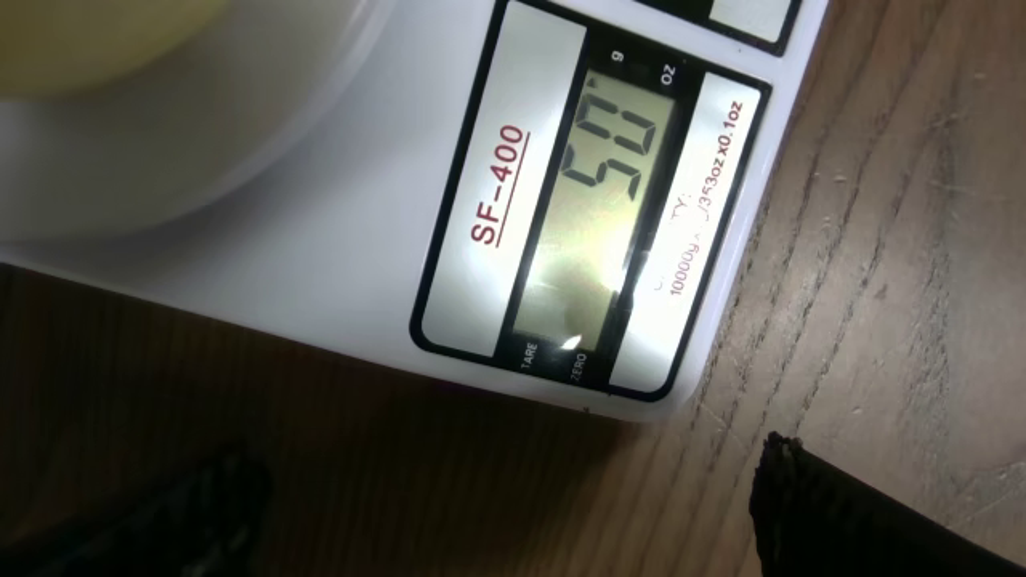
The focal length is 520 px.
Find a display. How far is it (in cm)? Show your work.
Position in the image: (621, 119)
Opposite edges: (556, 342), (632, 85)
Apparent span = sqrt((632 - 556)^2 + (342 - 85)^2) = 268 px
Real span ≈ 5.2 cm
Depth = focal length * real span / apparent span = 520 * 5.2 / 268 = 10.1 cm
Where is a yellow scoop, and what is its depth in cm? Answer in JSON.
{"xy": [76, 42], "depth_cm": 7.4}
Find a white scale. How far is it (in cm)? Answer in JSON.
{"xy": [486, 241], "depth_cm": 9.9}
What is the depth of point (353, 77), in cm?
9.1
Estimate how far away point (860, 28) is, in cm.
11.6
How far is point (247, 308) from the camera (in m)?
0.10
